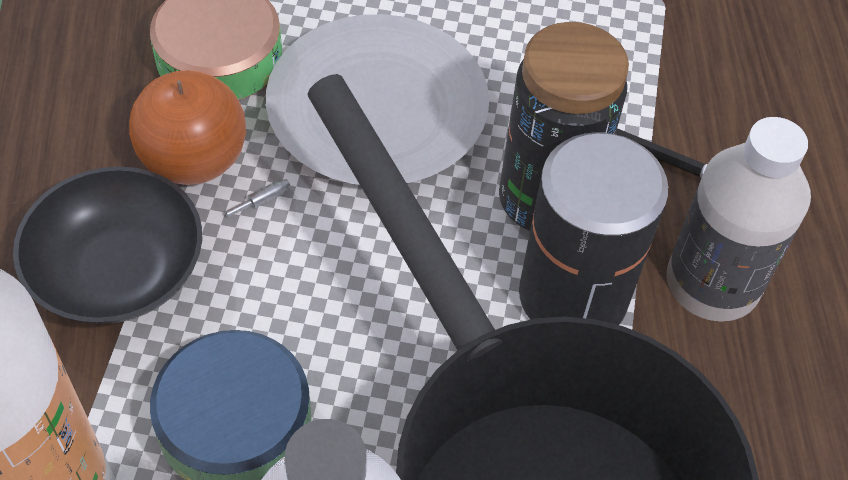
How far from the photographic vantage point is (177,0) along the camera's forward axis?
2.605 ft

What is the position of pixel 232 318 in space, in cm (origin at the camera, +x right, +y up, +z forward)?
(-11.3, -4.6, 70.3)

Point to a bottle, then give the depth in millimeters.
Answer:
(741, 222), 635 millimeters

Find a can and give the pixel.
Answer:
(228, 406)

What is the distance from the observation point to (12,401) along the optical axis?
475 mm

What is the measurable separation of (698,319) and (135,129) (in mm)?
357

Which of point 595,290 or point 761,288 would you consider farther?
point 761,288

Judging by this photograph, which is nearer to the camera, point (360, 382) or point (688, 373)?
point (688, 373)

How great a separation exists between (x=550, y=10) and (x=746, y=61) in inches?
5.57

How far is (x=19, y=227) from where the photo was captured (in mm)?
699

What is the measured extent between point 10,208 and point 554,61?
349 mm

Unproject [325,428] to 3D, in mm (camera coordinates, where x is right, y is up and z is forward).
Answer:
(-37, -70, 443)

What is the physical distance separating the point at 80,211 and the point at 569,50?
0.311 m

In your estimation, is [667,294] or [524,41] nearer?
[667,294]

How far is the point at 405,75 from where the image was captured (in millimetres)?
806

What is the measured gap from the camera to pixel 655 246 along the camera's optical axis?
74.3 cm

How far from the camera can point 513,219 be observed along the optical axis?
0.740 meters

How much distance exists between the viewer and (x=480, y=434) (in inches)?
26.13

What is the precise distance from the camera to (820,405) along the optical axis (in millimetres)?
687
